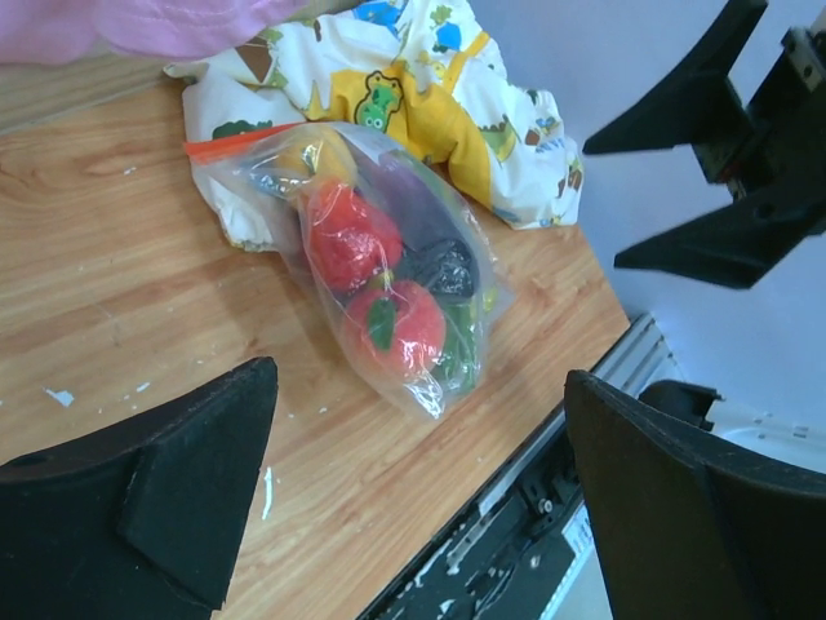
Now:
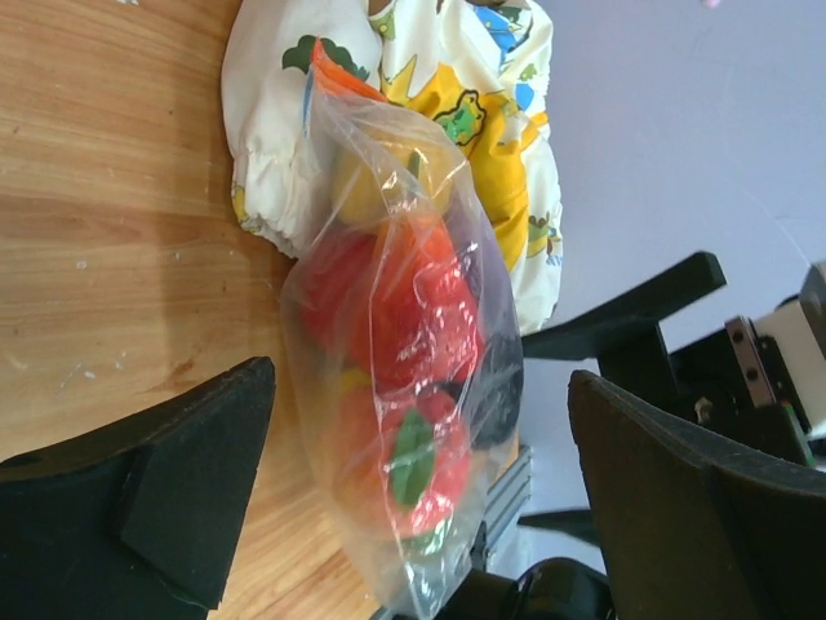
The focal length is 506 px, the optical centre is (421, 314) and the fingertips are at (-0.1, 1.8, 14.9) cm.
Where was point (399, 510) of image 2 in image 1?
[384, 356]
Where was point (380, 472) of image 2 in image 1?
[364, 340]
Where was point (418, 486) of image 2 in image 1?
[389, 336]
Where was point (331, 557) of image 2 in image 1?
[427, 435]
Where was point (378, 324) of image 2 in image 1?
[316, 260]
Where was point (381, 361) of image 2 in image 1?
[328, 279]
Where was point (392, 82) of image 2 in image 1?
[309, 108]
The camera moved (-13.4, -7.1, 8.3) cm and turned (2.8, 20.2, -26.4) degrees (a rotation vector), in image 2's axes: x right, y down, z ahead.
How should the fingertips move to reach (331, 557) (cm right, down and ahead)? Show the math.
Same point in image 1: (427, 435)
Lens distortion: small
Corrected for the turn = (427, 435) rotated by (-2.8, -20.2, 26.4) degrees = (179, 418)
Parallax in x = 179 − 331 = -152 px
Pixels from centre = 179 − 421 = -242 px
Depth = (focal length × move right − pixels from centre × move ahead) / parallax = (506 × (-13.4) − (-242) × 8.3) / (-152) = (-6780.4 − (-2008.6)) / (-152) = -4771.8 / (-152) = 31.4 cm
Right of the camera = (x − centre x) × depth / focal length = (331 − 421) × 31.4 / 506 = -5.6 cm
Down from the camera = (y − centre y) × depth / focal length = (557 − 314) × 31.4 / 506 = 15.1 cm
Offset = (right, down, depth) − fingertips = (-5.6, 15.1, 31.4) − (-0.1, 1.8, 14.9) = (-5.5, 13.3, 16.5) cm
Between the fingers? no
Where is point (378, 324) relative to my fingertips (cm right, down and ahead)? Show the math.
Same point in image 1: (316, 260)
Lens distortion: small
Corrected for the turn = (316, 260) rotated by (-2.8, -20.2, 26.4) degrees = (151, 188)
Parallax in x = 151 − 378 = -227 px
Pixels from centre = 151 − 421 = -270 px
Depth = (focal length × move right − pixels from centre × move ahead) / parallax = (506 × (-13.4) − (-270) × 8.3) / (-227) = (-6780.4 − (-2241)) / (-227) = -4539.4 / (-227) = 20.0 cm
Right of the camera = (x − centre x) × depth / focal length = (378 − 421) × 20.0 / 506 = -1.7 cm
Down from the camera = (y − centre y) × depth / focal length = (324 − 314) × 20.0 / 506 = 0.4 cm
Offset = (right, down, depth) − fingertips = (-1.7, 0.4, 20.0) − (-0.1, 1.8, 14.9) = (-1.6, -1.4, 5.1) cm
Between the fingers? no
